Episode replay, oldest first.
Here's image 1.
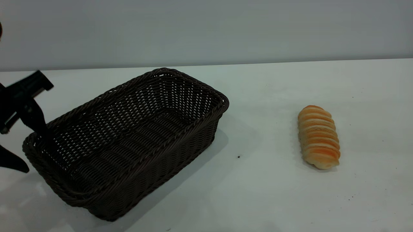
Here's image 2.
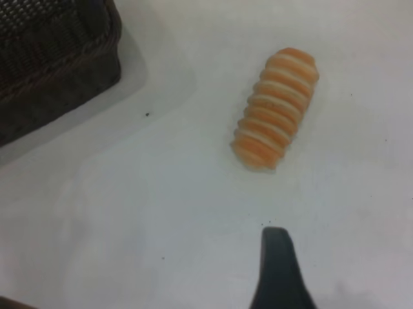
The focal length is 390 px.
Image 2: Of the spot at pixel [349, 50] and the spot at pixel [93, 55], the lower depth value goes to the spot at pixel [93, 55].
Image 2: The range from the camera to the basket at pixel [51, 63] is forty centimetres.
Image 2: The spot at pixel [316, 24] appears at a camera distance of fifty centimetres.
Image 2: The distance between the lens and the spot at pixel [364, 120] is forty-five centimetres.
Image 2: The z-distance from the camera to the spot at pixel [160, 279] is forty-two centimetres.
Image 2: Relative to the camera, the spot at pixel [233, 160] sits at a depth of forty-five centimetres.
